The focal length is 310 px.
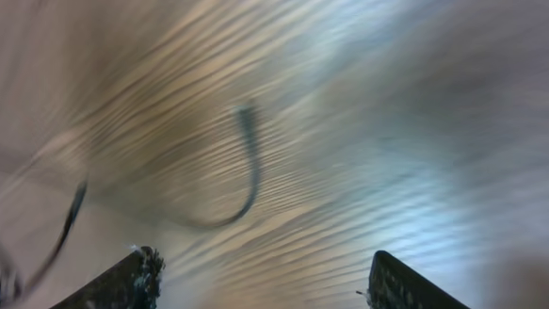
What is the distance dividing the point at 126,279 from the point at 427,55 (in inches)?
7.00

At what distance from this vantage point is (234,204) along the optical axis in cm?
26.8

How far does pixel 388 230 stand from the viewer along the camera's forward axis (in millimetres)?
224

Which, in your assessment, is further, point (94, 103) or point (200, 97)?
point (94, 103)

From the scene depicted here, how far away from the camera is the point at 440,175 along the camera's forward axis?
0.641ft

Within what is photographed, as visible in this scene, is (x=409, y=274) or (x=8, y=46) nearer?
(x=409, y=274)

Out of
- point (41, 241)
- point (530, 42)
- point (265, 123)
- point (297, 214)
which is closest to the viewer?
point (530, 42)

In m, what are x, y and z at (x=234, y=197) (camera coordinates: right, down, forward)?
(-0.035, 0.037, 0.265)

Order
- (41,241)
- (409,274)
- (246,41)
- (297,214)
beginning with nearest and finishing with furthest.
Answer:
1. (409,274)
2. (246,41)
3. (297,214)
4. (41,241)

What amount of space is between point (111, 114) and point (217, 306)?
23.4 centimetres

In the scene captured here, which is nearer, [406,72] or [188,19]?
[406,72]

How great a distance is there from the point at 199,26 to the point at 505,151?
20.8cm

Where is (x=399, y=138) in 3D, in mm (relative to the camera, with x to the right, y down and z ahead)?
(79, -10, 195)

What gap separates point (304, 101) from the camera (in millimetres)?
207

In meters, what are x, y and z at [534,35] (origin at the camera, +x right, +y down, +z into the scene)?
(0.128, -0.059, 0.151)

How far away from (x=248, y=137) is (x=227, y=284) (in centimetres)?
17.3

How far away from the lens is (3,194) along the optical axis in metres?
0.42

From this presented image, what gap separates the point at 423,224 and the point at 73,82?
318 millimetres

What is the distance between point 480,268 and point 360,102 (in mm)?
144

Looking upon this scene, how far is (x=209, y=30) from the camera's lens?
0.21 m

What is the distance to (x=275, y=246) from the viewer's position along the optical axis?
0.27m

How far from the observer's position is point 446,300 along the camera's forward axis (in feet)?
0.21

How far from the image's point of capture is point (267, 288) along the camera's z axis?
29.8 cm
